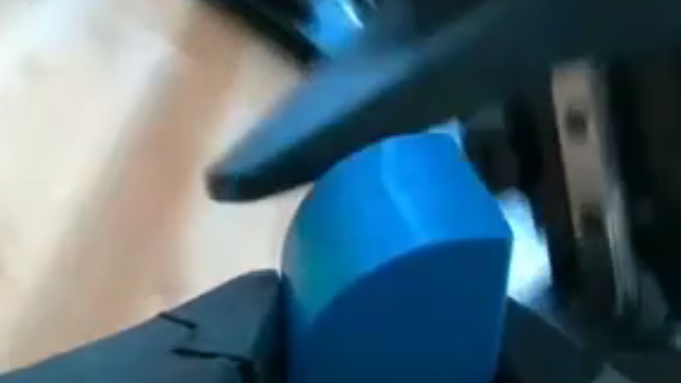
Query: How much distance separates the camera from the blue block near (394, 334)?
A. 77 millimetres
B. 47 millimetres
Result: A
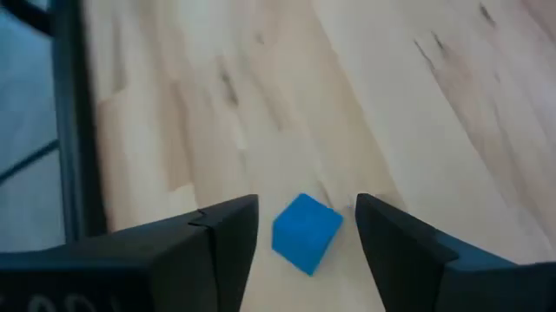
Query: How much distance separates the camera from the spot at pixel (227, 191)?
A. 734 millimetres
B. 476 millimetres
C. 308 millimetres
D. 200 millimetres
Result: D
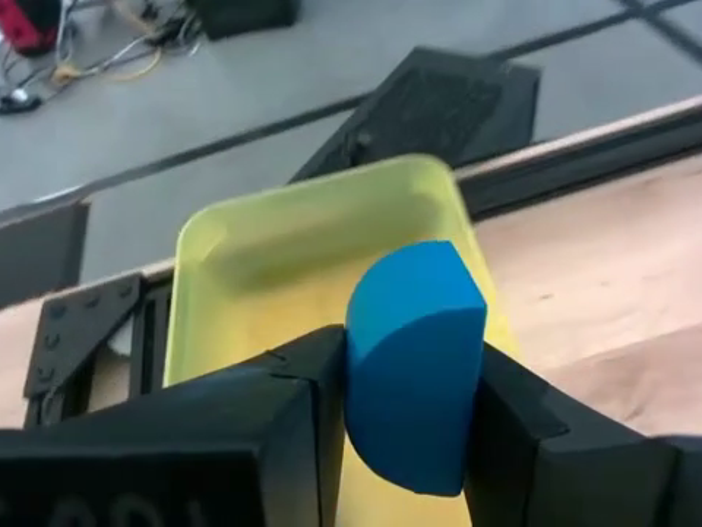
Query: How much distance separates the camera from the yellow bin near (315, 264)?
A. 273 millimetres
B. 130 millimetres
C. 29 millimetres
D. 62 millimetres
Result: A
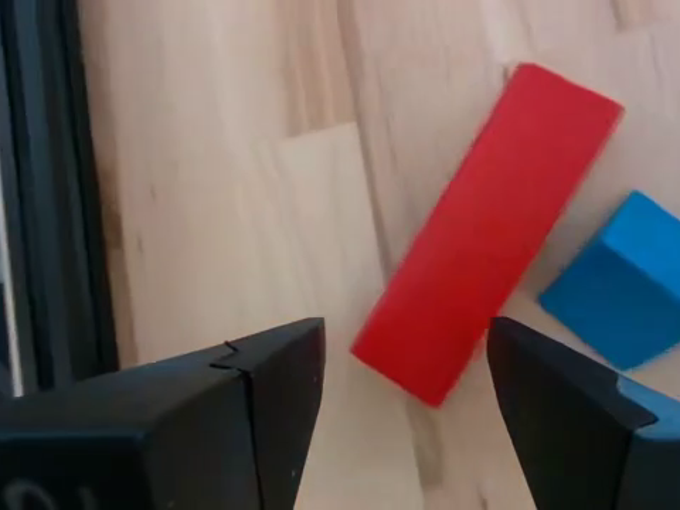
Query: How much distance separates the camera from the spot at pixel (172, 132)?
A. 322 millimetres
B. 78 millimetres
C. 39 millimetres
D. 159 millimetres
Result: D
